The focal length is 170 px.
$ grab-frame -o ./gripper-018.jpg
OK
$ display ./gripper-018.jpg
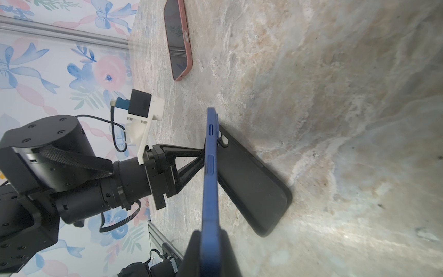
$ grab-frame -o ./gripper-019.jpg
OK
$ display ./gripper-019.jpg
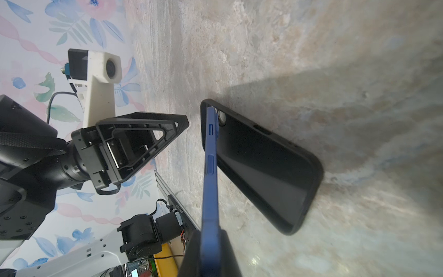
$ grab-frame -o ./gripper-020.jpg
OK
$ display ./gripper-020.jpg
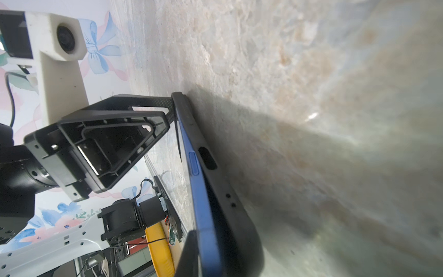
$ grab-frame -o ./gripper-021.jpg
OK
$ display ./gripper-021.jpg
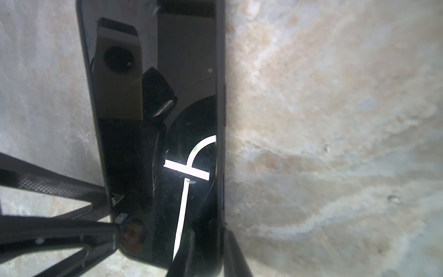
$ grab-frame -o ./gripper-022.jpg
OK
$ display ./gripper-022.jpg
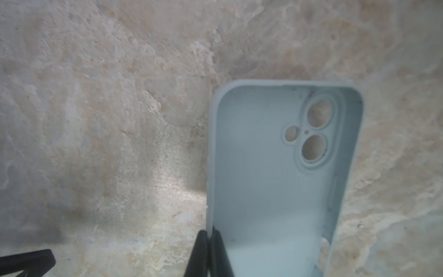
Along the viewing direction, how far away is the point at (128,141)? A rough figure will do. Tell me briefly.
0.11 m or so.
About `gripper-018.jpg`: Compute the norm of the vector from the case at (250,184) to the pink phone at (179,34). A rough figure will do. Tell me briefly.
~0.28 m
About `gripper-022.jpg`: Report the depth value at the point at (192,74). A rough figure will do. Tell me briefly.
About 0.10 m from the camera.
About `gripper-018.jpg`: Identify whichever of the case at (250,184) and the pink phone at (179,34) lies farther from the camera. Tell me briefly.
The farther one is the pink phone.
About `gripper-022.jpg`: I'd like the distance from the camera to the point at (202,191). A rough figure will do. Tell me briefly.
Looks like 0.12 m.
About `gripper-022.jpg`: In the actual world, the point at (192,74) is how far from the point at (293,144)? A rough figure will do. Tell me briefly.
approx 0.07 m
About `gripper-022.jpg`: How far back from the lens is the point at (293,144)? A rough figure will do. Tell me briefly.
The point at (293,144) sits about 0.09 m away.
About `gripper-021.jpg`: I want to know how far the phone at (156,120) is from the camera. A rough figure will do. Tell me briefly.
0.09 m.
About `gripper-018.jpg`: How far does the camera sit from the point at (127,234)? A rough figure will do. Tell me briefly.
That's 0.67 m.
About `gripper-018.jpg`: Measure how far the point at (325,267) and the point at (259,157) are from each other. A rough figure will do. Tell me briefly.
I get 0.11 m.
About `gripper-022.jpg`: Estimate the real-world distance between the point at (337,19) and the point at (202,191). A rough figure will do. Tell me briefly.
Close to 0.12 m.
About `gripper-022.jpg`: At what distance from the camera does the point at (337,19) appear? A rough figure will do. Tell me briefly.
0.10 m.
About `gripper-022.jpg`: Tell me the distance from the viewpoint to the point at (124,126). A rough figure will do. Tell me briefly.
It's about 0.11 m away.
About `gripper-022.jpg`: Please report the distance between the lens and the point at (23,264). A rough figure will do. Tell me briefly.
Roughly 0.11 m.
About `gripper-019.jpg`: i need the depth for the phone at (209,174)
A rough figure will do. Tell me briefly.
Approximately 0.10 m.
